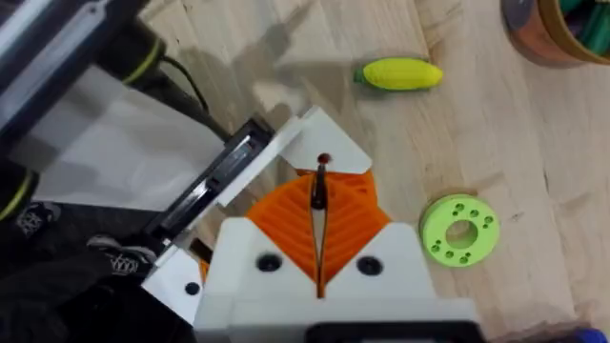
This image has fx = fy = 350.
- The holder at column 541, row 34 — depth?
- 29.3cm.
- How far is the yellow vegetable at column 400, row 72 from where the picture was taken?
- 34.3cm.
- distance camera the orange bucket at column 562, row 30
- 26.6cm.
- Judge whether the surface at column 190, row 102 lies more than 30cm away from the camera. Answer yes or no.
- No.
